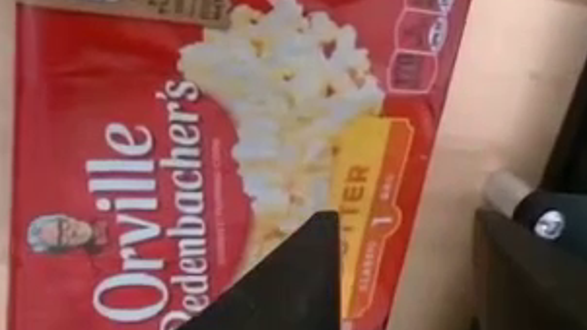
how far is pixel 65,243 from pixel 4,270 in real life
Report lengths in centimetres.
2.3 centimetres.
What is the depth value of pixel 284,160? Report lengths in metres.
0.165 metres.
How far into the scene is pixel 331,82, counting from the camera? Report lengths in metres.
0.160 metres.
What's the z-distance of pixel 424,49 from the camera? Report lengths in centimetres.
16.5 centimetres.
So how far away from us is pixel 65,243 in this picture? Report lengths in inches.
6.2 inches.
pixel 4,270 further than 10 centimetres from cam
Yes.
